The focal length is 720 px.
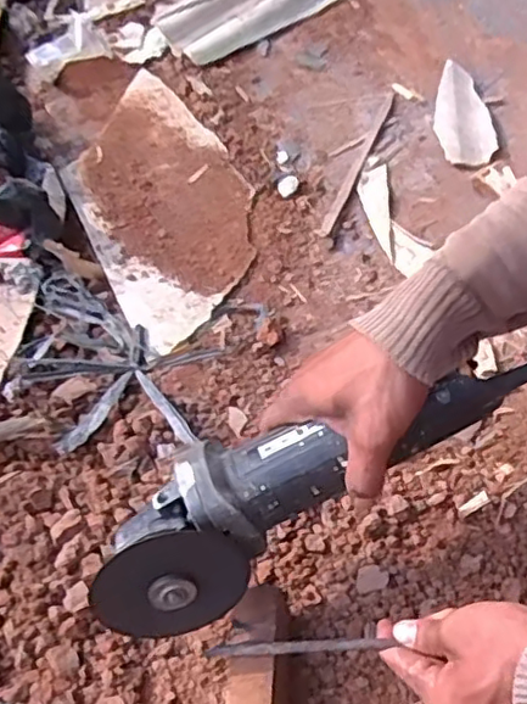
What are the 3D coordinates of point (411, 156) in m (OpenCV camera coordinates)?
(0.167, -0.211, 0.823)

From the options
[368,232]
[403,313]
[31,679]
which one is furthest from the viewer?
[368,232]

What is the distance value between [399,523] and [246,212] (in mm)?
394

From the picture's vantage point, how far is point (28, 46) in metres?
1.02

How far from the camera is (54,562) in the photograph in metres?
0.59

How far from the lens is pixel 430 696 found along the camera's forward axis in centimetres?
39.3

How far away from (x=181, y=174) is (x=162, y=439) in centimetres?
34.2

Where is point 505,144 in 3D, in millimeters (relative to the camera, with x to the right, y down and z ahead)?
(264, -220, 796)

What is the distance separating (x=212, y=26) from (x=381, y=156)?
0.32 meters

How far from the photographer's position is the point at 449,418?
17.78 inches

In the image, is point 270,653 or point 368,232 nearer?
point 270,653

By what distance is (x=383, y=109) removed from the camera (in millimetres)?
869

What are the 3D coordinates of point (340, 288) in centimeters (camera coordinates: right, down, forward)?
(7.9, -6.1, 73.5)

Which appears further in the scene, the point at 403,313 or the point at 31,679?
the point at 31,679

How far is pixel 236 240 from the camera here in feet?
2.58

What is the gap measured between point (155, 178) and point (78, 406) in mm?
298

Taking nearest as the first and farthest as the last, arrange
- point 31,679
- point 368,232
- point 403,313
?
1. point 403,313
2. point 31,679
3. point 368,232

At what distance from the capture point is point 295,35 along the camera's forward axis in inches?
38.45

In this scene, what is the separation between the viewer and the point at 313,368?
45.4 centimetres

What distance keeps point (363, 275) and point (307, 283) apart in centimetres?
5.7

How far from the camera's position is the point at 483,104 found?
2.723 ft

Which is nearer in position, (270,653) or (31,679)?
(270,653)

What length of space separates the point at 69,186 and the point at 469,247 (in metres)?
0.57
